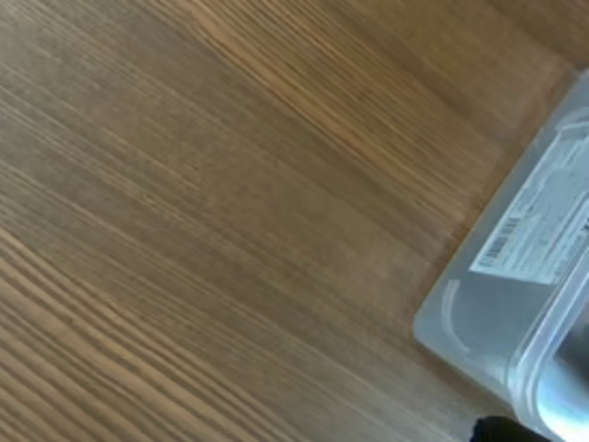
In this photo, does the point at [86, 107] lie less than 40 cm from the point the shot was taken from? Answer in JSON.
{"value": true}

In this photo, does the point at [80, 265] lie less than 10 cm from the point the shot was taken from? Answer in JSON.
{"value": false}

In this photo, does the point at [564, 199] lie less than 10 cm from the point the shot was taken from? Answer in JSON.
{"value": false}

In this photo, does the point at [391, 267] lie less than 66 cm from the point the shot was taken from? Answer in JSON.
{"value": true}

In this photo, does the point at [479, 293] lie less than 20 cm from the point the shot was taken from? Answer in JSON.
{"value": false}

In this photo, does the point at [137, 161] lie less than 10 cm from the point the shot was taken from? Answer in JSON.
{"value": false}

